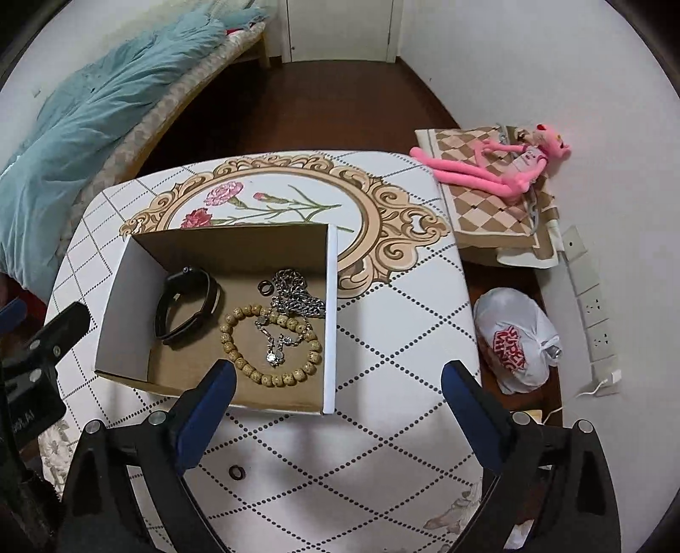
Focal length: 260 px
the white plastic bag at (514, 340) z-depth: 0.468m
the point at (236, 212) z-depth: 0.262m
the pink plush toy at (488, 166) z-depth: 0.628m
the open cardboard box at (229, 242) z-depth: 0.185m
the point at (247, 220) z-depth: 0.257m
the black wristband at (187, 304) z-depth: 0.216m
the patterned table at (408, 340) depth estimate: 0.209m
